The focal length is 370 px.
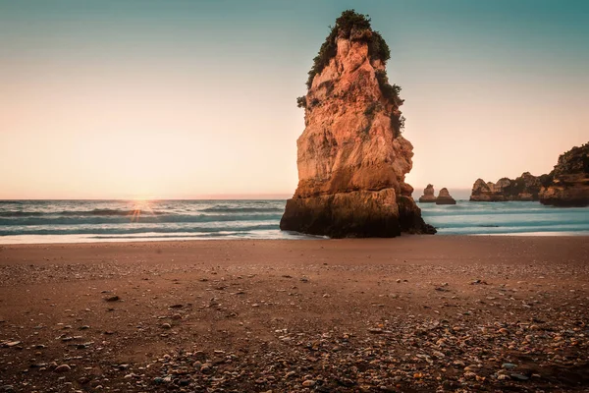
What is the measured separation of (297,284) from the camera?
9.39 meters

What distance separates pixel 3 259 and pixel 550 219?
156ft

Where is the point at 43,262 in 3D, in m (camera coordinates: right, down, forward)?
(-8.92, 2.36, 13.32)

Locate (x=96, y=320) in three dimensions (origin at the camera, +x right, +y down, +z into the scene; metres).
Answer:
(-3.38, 2.12, 6.40)

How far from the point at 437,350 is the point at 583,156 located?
3100 inches

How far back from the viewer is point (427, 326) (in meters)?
6.04

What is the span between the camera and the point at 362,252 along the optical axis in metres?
16.7

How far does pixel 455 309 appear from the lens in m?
7.09

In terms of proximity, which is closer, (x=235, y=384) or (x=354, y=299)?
(x=235, y=384)

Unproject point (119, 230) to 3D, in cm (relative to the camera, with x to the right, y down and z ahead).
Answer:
(-1410, 273, 3014)

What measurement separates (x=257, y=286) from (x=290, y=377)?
16.0 feet

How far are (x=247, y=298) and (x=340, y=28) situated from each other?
2628 centimetres

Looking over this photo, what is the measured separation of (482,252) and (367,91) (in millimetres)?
15061

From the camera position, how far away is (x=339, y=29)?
29.1m

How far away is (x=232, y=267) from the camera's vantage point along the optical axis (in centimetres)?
1221

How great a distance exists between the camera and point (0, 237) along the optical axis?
25.5 metres

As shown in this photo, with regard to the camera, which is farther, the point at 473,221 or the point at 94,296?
the point at 473,221

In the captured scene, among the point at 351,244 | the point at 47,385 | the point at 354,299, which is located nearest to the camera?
the point at 47,385

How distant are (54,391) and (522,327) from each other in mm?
6559

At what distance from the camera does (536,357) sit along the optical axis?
486 cm

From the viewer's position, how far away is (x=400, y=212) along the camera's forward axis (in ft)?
88.5

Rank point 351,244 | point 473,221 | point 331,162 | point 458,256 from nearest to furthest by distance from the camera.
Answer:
1. point 458,256
2. point 351,244
3. point 331,162
4. point 473,221

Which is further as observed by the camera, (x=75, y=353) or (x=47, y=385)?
(x=75, y=353)
